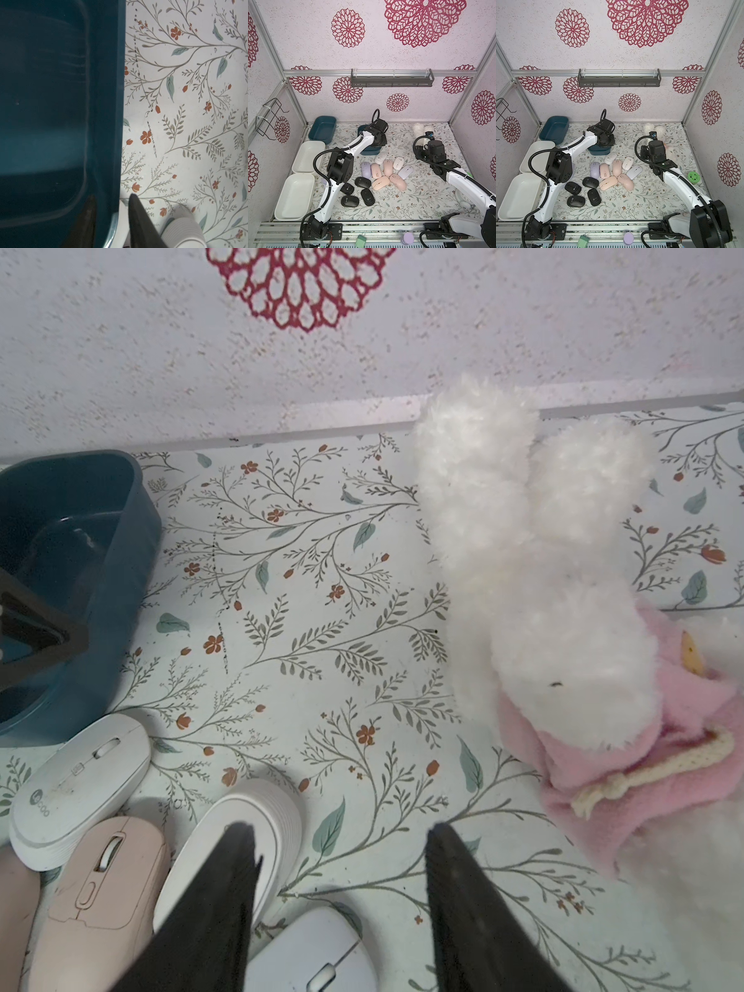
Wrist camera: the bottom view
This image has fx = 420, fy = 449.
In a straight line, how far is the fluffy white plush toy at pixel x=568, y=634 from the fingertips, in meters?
0.093 meters
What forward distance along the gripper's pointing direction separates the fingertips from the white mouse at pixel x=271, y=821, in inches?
4.1 inches
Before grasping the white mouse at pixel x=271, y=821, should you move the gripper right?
No
